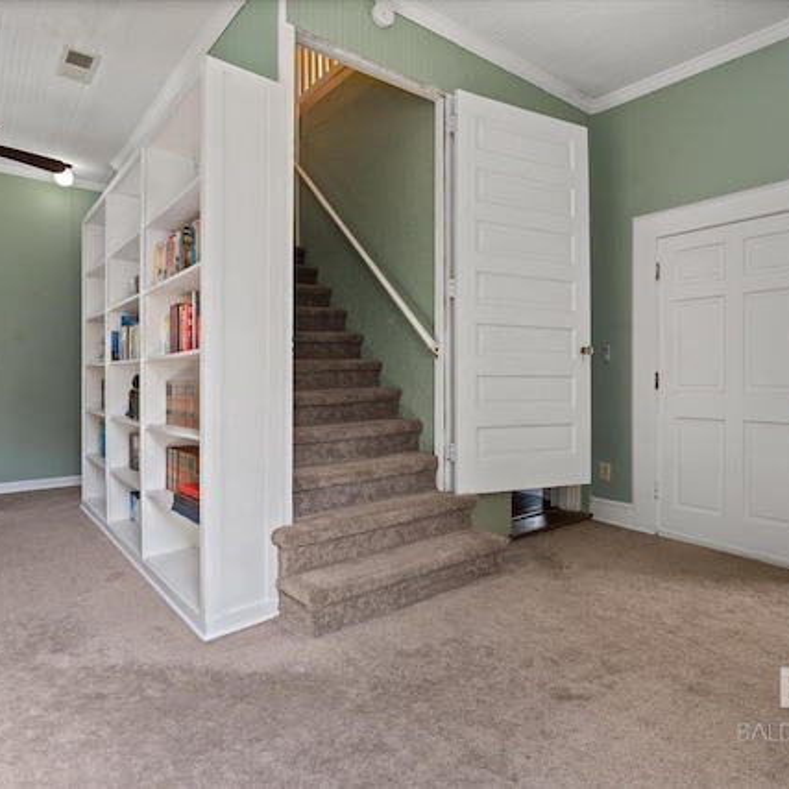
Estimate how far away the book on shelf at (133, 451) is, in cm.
352.1
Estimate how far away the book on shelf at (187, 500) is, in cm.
242.2
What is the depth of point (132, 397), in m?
3.295
